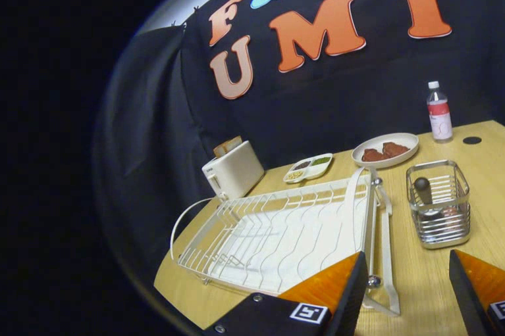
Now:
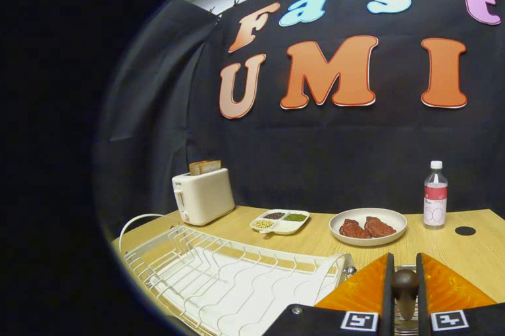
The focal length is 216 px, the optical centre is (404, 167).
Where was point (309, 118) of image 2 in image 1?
[308, 74]
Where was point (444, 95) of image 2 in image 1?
[428, 27]
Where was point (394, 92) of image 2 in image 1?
[381, 33]
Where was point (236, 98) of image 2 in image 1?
[234, 79]
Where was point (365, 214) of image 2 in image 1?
[380, 141]
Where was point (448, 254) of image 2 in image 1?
[459, 162]
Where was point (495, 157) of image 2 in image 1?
[489, 76]
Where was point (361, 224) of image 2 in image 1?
[379, 150]
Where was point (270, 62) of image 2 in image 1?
[256, 40]
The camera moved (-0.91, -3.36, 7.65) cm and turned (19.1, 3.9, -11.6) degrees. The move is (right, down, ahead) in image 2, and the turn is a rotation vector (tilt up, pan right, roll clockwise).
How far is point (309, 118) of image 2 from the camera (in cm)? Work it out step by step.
Match in image 1: (308, 74)
Lens distortion: too large to triangulate
Depth by eye ≈ 66.7 cm
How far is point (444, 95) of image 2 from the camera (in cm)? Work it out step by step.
Match in image 1: (428, 27)
Lens distortion: too large to triangulate
Depth by eye ≈ 66.7 cm
